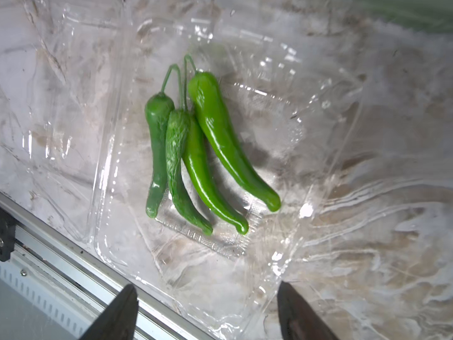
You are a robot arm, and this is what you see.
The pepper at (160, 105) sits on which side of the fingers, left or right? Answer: left
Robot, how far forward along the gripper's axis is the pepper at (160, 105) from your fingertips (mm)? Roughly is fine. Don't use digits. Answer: eighty-two millimetres
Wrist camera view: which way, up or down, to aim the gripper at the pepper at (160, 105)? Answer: up
